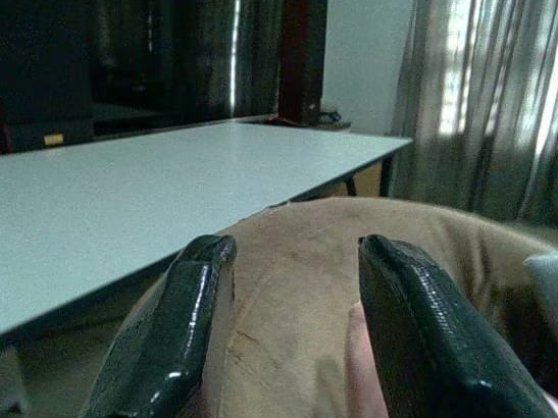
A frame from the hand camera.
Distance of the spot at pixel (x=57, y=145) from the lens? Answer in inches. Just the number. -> 41.1
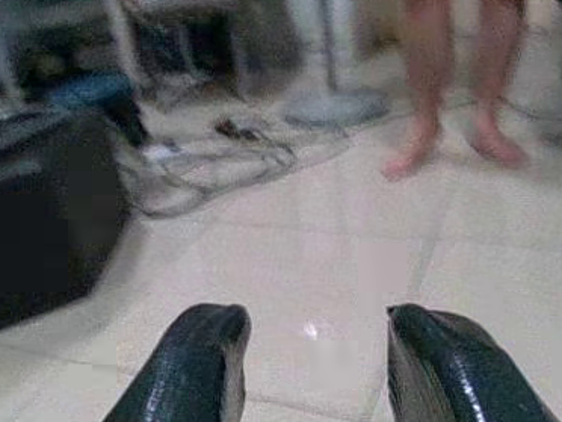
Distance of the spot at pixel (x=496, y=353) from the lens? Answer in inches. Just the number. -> 3.0
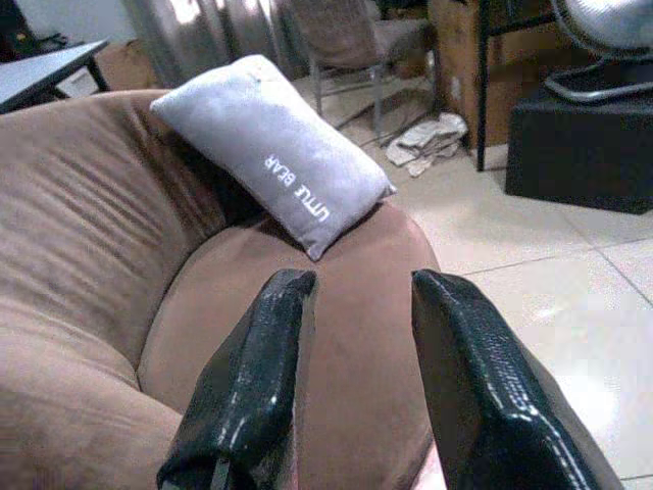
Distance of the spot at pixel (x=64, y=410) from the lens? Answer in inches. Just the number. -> 14.0
